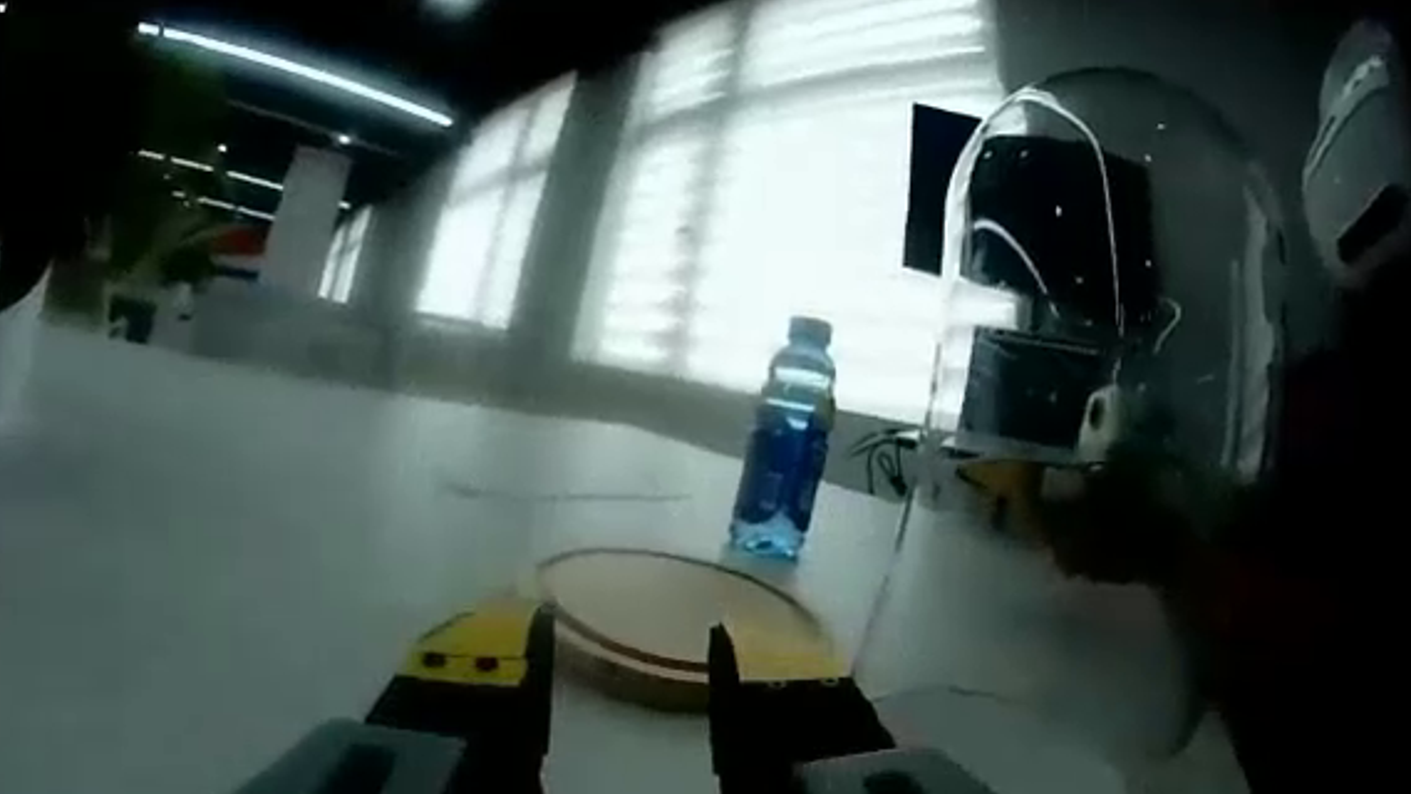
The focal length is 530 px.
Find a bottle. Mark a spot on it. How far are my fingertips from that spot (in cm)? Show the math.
Where the fingertips would meet: pixel (644, 594), depth ≈ 12.4 cm
Bottle: pixel (784, 447), depth ≈ 43.6 cm
Ahead = object depth - fingertip depth = 43.6 - 12.4 = 31.2 cm
Right of the fingertips ≈ 11.4 cm
Down from the fingertips ≈ -0.3 cm
Distance = √(ahead² + right² + down²) = √(31.2² + 11.4² + (-0.3)²) = 33.2 cm
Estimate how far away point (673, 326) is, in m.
2.030
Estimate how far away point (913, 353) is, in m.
1.339
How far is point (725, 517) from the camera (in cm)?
57.0
